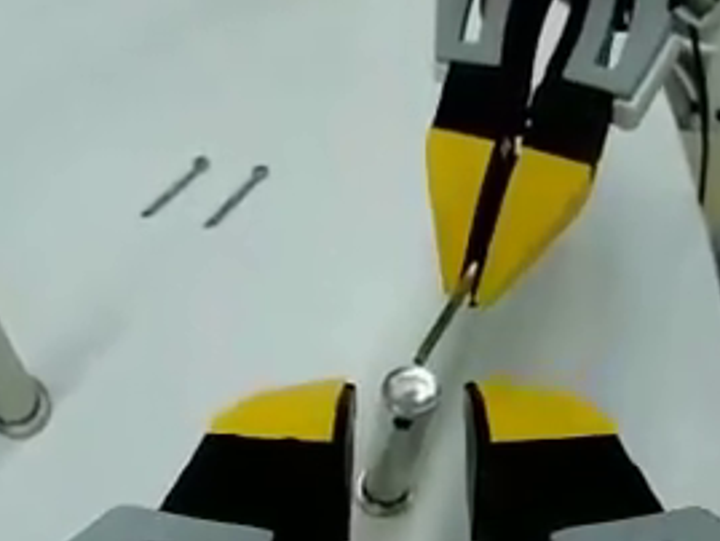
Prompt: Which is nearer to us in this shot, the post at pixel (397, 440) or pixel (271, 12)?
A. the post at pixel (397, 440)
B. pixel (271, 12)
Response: A. the post at pixel (397, 440)

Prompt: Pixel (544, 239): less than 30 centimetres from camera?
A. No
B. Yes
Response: B. Yes

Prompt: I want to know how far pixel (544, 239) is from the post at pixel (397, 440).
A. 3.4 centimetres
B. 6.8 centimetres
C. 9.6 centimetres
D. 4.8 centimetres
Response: B. 6.8 centimetres

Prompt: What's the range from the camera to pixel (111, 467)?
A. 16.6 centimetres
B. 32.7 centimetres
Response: A. 16.6 centimetres

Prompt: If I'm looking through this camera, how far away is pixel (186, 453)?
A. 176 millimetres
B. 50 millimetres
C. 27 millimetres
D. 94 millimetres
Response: A. 176 millimetres

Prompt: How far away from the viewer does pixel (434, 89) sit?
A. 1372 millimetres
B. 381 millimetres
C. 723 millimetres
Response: B. 381 millimetres

